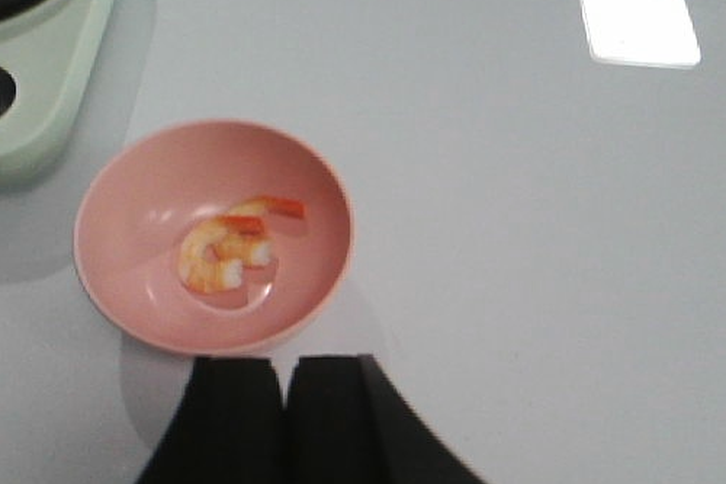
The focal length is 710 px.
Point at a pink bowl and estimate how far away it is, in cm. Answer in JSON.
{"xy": [183, 175], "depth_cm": 38.8}
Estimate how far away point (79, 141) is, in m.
0.441
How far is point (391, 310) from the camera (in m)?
0.380
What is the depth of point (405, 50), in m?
0.485
